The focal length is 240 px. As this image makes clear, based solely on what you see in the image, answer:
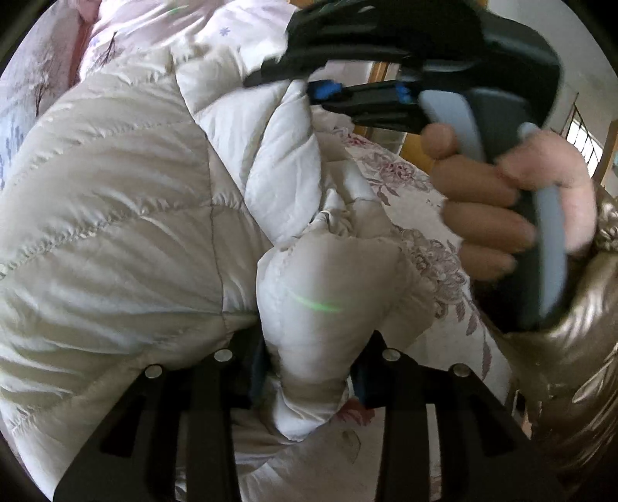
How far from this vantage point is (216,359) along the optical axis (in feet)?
0.242

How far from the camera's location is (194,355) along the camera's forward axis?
0.081 metres

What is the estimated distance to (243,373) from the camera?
71 mm

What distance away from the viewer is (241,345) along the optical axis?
84mm

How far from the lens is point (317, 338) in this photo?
0.072 metres

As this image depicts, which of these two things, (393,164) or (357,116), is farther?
(393,164)

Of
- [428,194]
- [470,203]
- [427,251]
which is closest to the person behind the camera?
[470,203]

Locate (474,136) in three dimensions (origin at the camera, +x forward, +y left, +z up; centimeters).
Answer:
(8.0, -7.7, 5.3)

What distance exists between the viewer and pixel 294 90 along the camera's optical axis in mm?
118

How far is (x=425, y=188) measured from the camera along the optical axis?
422 millimetres

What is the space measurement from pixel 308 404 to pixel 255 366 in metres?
0.025

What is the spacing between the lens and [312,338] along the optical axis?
72 mm

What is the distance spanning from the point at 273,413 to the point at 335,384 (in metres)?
0.031

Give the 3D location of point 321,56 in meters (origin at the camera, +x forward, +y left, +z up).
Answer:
(0.099, -0.008, 0.108)

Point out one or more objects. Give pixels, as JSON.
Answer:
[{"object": "shiny jacket", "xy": [127, 216]}]

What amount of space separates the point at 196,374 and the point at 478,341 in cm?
20.5

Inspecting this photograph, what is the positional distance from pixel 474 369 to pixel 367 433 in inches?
4.00

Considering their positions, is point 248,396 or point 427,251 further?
point 427,251
